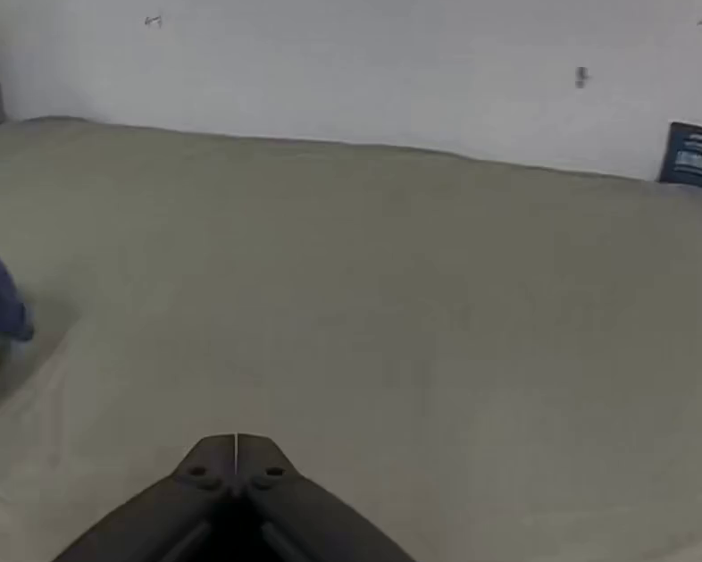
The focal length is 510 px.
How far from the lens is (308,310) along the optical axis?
0.559 metres

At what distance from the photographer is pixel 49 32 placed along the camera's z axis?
3.617 feet

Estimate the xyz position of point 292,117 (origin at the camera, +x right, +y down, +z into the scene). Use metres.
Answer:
(-0.126, -0.370, 1.105)

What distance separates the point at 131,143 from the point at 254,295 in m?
0.661

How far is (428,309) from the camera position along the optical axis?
1.880ft

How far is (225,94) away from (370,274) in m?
0.715

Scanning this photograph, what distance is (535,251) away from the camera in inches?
27.22

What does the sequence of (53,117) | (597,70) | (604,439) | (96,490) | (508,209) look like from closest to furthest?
(96,490), (604,439), (508,209), (597,70), (53,117)

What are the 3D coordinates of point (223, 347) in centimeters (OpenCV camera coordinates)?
(-12.6, 6.8, 49.9)

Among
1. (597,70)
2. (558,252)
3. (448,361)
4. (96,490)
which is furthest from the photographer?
(597,70)

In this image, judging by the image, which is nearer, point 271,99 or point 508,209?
point 508,209

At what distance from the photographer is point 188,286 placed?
57.9cm

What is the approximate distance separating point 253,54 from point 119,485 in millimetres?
962

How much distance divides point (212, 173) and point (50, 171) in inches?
13.47

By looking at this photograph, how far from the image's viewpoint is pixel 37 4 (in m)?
1.061

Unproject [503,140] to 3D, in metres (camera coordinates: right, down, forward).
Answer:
(0.331, -0.285, 1.030)

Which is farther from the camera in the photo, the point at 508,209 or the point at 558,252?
the point at 508,209

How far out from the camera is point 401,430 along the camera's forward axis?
1.409ft

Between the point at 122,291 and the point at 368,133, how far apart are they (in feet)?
2.298

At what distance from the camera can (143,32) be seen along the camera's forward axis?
106.1cm

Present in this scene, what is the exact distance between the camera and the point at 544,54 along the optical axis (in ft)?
3.011

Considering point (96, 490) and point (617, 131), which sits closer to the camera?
point (96, 490)

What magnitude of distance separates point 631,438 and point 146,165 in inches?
35.16
